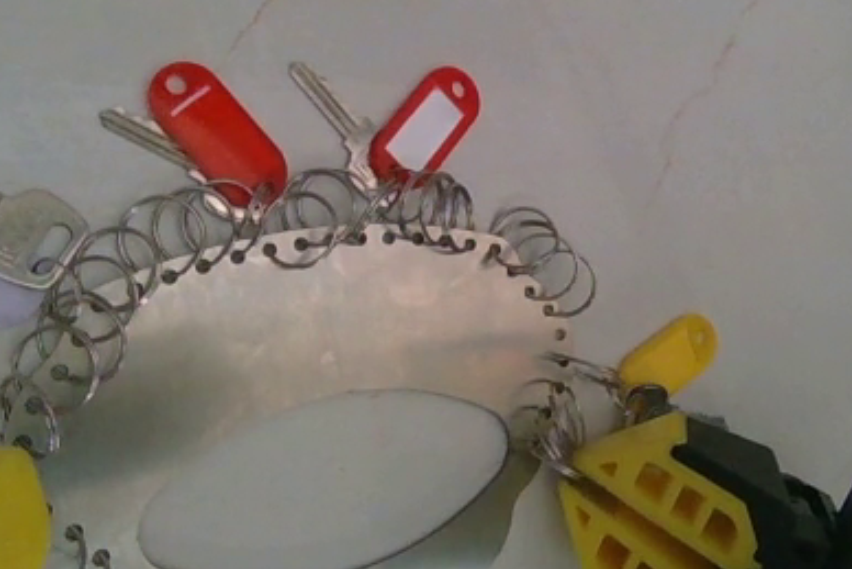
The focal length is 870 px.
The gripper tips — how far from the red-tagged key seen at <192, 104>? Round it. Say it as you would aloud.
eighteen centimetres
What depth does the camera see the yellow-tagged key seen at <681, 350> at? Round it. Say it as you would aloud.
thirty-two centimetres
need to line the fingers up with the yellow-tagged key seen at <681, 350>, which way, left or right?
right
